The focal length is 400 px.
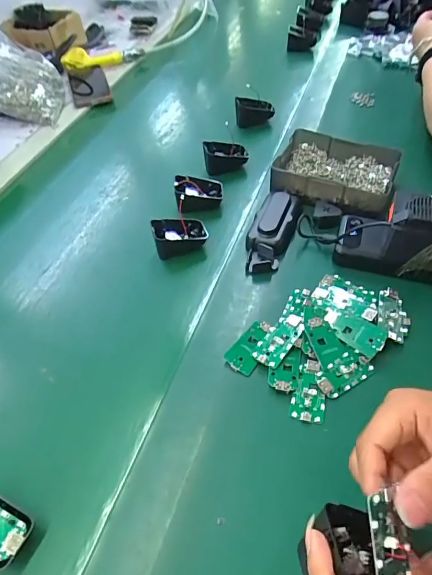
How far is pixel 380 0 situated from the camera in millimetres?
1056

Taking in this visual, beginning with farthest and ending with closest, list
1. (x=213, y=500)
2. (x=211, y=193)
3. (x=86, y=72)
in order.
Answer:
(x=86, y=72) → (x=211, y=193) → (x=213, y=500)

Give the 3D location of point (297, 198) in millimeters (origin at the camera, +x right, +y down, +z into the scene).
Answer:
(114, -121, 564)

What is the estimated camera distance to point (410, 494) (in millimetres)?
214

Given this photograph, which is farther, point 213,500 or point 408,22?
point 408,22

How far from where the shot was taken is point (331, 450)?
0.343m

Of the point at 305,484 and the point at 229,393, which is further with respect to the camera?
the point at 229,393

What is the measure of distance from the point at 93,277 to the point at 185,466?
0.944 ft

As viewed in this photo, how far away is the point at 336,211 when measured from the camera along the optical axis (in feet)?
1.756

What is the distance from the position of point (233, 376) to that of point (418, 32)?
734mm

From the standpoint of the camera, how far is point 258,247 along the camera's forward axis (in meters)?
0.502

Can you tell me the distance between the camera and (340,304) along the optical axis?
0.433m

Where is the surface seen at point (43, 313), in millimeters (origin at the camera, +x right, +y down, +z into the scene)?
(-218, 34, 516)

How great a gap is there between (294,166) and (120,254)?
28.4 cm

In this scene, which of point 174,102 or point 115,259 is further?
point 174,102

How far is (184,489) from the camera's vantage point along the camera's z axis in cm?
32.3

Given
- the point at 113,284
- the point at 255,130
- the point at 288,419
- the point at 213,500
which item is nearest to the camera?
the point at 213,500

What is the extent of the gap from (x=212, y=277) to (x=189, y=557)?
312mm

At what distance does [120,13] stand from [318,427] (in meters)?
1.307

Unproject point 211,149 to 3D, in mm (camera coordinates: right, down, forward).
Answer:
(-5, -211, 642)

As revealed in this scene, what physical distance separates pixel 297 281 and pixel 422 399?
0.795 ft

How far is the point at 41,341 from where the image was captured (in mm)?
505

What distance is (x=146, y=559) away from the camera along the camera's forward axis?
0.961 feet
